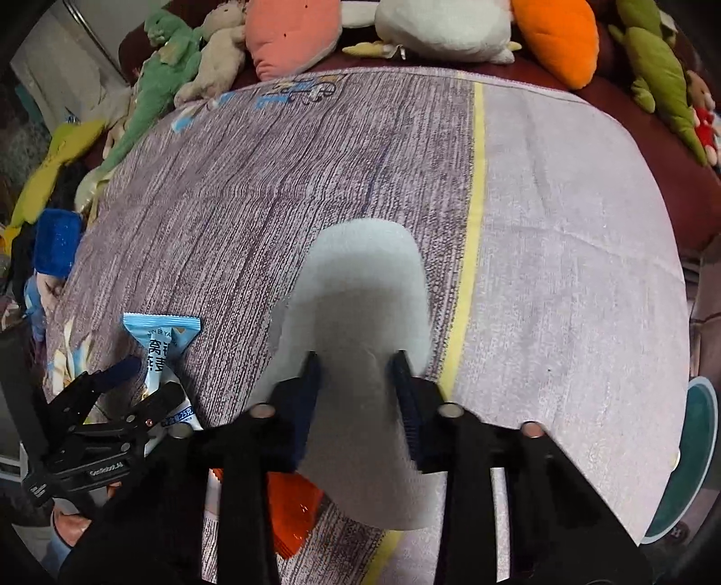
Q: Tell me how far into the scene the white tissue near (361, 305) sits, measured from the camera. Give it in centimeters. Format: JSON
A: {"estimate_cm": 13.9}
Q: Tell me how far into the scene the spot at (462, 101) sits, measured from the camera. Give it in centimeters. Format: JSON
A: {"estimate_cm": 24.8}
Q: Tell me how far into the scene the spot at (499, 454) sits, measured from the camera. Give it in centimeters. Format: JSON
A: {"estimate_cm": 6.1}
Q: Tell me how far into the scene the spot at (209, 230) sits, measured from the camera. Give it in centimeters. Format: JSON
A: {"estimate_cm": 24.8}
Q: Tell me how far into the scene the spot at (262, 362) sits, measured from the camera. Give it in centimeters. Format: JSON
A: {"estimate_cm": 18.7}
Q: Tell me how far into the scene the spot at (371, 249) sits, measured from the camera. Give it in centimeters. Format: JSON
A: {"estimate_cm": 15.5}
